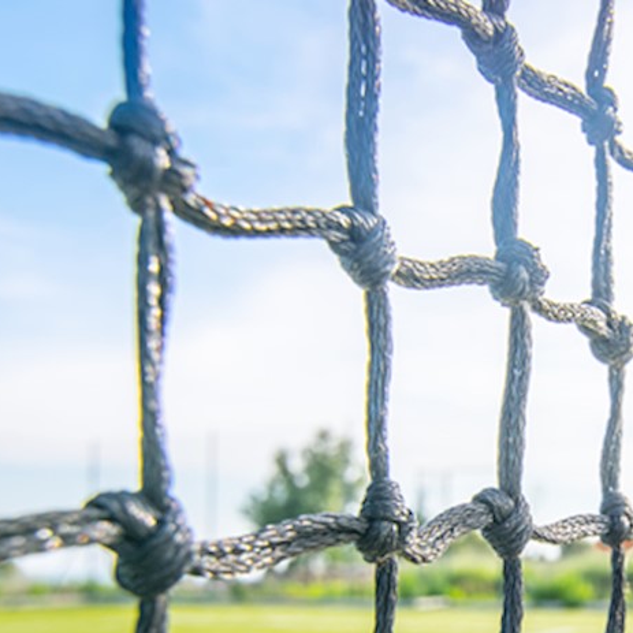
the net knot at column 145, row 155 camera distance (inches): 8
